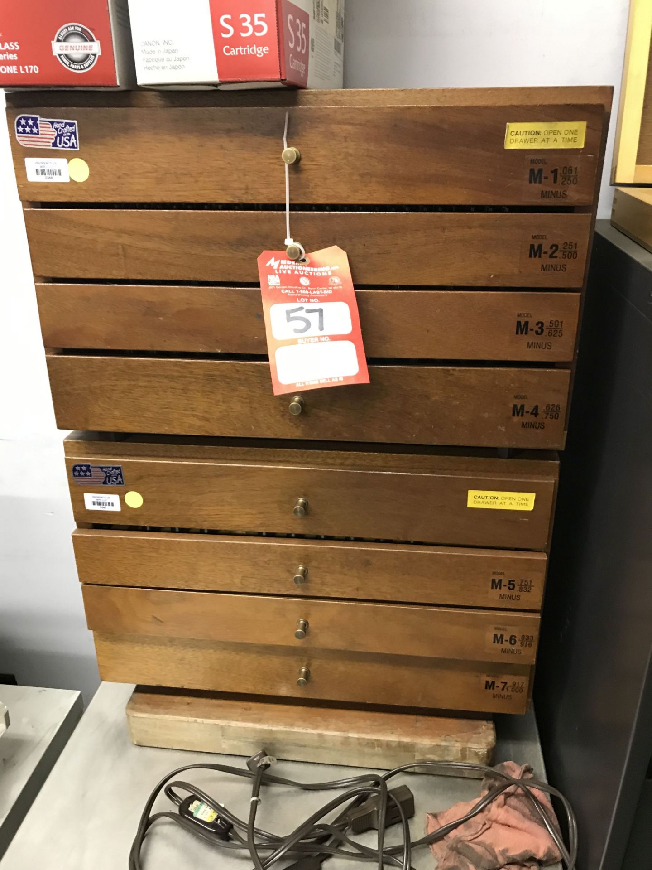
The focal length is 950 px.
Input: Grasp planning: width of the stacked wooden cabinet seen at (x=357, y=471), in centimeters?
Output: 42.7 centimeters
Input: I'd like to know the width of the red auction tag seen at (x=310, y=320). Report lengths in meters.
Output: 0.074 meters
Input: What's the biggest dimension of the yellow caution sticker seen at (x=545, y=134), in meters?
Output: 0.059 meters
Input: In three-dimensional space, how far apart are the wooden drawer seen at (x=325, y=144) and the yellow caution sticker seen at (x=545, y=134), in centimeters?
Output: 16.2 centimeters
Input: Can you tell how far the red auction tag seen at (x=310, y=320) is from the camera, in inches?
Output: 29.1 inches
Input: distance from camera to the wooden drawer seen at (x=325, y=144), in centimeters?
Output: 70.7 centimeters
